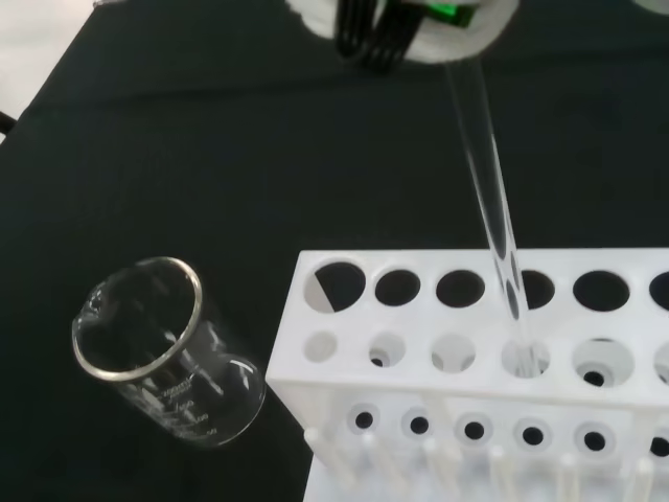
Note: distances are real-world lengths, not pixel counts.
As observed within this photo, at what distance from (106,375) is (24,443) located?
0.507 ft

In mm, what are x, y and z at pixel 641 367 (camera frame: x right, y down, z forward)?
(113, 43, 240)

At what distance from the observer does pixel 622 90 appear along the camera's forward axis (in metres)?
0.452

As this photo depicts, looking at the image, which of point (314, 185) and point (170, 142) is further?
point (170, 142)

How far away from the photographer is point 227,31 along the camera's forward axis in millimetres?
643

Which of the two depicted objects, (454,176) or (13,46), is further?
(13,46)

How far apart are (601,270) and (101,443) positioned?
0.983 feet

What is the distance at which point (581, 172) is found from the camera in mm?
418

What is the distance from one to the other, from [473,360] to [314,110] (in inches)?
12.55

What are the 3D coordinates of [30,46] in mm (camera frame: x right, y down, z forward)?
(-1125, -755, 2363)

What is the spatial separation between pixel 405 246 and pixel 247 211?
130 millimetres

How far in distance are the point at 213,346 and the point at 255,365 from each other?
0.199 ft

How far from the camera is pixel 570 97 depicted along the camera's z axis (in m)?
0.461

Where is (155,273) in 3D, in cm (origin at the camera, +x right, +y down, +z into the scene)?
(-9.5, 1.1, 33.3)

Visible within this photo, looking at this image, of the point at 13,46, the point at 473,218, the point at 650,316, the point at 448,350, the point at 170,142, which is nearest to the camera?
the point at 650,316

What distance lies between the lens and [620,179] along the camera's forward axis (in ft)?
1.334

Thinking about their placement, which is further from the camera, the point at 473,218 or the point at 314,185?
the point at 314,185

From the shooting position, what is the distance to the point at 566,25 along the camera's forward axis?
51.0 centimetres

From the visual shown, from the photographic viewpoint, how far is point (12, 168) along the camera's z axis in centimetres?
59.6

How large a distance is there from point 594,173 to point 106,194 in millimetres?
379

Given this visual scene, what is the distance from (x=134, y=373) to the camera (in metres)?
0.292

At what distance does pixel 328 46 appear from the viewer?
58.1 cm

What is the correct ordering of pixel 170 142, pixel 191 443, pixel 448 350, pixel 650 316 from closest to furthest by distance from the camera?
pixel 650 316 < pixel 448 350 < pixel 191 443 < pixel 170 142
